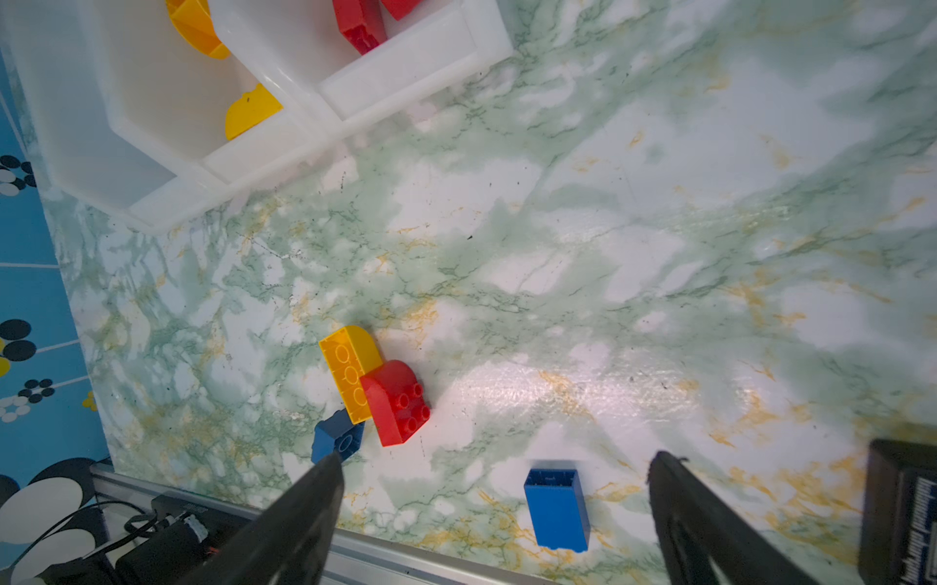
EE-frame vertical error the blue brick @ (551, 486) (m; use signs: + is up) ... -0.101
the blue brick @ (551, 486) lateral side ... right
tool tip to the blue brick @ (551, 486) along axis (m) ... 0.062
